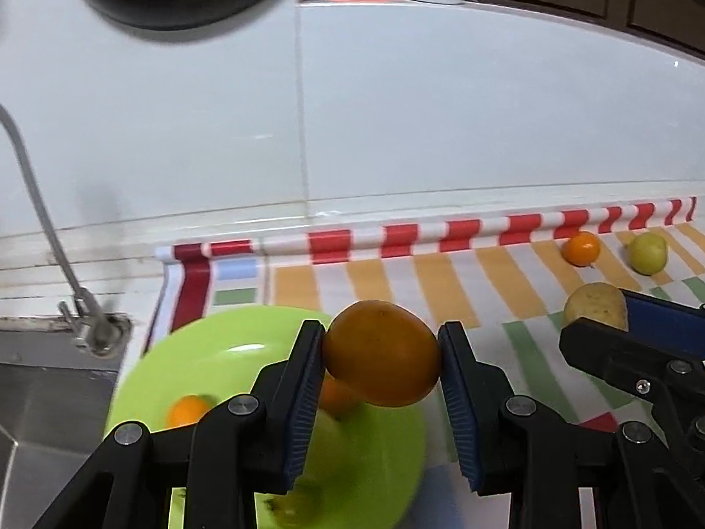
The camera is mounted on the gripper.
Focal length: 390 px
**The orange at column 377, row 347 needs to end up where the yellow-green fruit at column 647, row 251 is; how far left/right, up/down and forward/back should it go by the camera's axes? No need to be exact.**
right by 302 mm, up by 10 mm, forward by 265 mm

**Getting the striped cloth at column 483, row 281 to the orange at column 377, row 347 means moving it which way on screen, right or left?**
left

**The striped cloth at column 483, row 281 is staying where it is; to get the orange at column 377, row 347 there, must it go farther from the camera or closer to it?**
farther

